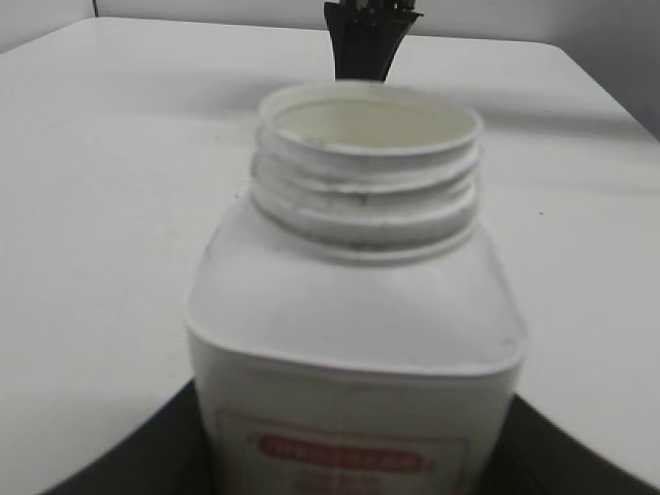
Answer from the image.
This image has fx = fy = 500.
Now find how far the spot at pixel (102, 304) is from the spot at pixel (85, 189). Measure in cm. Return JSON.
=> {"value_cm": 8.9}
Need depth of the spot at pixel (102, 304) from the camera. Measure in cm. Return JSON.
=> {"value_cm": 19.3}
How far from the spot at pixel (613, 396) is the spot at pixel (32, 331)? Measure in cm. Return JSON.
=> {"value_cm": 20.3}
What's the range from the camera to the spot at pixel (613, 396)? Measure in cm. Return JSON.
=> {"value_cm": 17.6}
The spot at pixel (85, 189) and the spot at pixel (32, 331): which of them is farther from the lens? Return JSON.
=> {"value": "spot at pixel (85, 189)"}
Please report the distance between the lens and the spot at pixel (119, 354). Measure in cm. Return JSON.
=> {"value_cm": 17.5}
